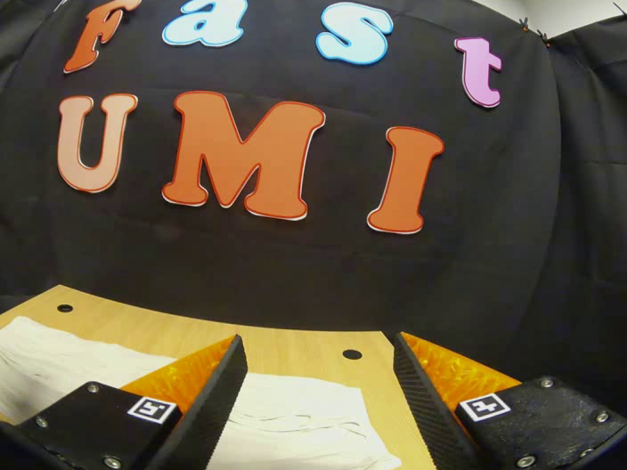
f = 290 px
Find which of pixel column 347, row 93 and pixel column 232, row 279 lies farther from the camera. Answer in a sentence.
Pixel column 232, row 279 is farther.
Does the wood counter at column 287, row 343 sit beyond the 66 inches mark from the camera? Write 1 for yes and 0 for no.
0
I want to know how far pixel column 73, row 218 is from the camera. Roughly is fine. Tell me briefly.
About 23 inches.
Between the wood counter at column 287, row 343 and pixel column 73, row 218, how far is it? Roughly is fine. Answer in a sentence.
I'd say 28 inches.
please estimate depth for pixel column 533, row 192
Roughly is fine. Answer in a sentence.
The camera is 31 inches from pixel column 533, row 192.
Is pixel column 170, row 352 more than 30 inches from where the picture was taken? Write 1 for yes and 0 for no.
0
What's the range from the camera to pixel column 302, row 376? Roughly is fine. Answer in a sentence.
I'd estimate 23 inches.
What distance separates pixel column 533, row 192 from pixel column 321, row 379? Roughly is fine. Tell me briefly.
Estimated: 38 inches.
